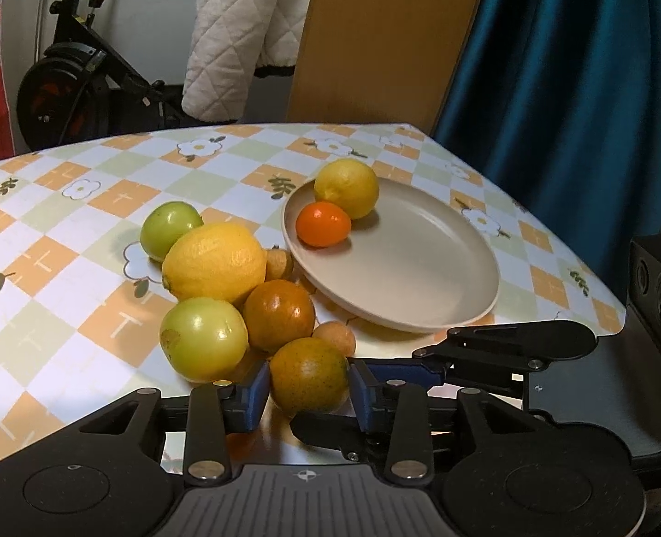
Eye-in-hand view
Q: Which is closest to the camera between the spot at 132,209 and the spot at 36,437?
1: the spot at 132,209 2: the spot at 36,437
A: 2
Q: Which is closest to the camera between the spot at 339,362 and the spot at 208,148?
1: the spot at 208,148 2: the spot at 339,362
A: 2
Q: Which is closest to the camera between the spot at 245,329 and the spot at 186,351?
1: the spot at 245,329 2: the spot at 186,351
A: 2
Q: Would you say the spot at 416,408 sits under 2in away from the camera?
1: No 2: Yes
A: 1
